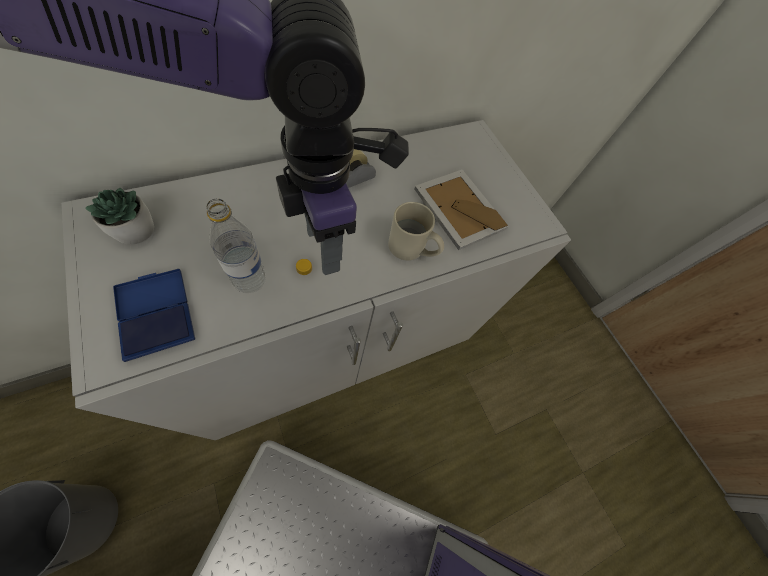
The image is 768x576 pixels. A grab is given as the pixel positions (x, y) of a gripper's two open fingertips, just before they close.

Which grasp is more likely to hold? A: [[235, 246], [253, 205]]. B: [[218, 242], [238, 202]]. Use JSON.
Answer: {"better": "B", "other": "misses"}

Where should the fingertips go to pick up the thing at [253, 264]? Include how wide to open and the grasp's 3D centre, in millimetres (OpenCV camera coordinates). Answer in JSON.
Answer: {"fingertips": [[205, 231], [243, 219]], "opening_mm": 54, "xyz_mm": [-228, -90, 504]}

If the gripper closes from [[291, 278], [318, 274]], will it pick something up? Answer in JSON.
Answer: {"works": false, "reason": "slips"}

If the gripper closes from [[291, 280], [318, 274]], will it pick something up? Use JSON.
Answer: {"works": false, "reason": "slips"}

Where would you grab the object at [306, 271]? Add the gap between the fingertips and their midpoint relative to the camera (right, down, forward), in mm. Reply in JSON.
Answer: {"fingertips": [[290, 270], [316, 266]], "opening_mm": 52, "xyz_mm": [-158, -38, 691]}

